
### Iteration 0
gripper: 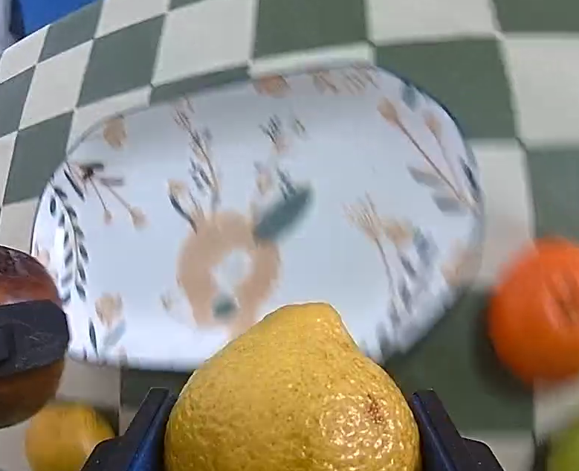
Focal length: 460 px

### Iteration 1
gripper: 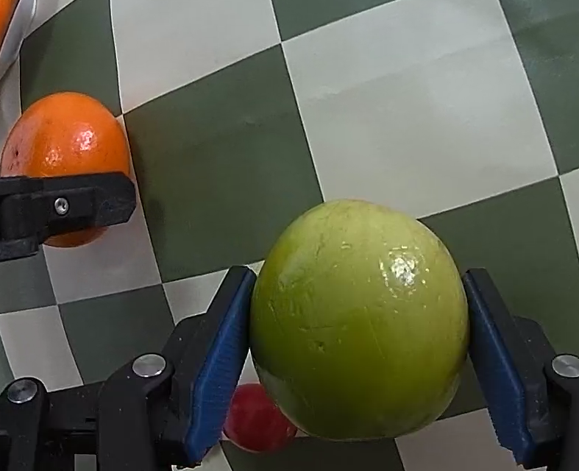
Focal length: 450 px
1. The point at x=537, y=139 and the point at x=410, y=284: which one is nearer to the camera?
the point at x=410, y=284
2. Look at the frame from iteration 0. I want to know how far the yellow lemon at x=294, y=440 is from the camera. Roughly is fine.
about 0.08 m
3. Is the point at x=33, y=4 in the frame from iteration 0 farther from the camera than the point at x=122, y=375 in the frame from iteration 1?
yes
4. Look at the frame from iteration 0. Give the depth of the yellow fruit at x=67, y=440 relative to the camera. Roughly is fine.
about 0.21 m
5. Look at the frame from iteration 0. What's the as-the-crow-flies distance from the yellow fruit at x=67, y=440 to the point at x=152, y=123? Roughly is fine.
about 0.20 m
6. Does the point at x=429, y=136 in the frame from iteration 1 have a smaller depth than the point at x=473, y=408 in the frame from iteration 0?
yes
